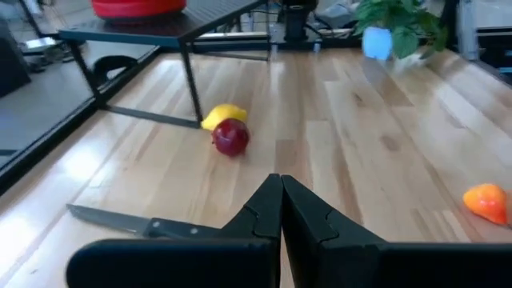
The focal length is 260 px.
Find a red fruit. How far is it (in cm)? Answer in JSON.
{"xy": [230, 134], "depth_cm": 32.3}
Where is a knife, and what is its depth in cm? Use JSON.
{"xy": [146, 227], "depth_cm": 24.7}
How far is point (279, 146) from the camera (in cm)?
35.7
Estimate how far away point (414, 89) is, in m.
0.47
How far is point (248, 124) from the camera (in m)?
0.41
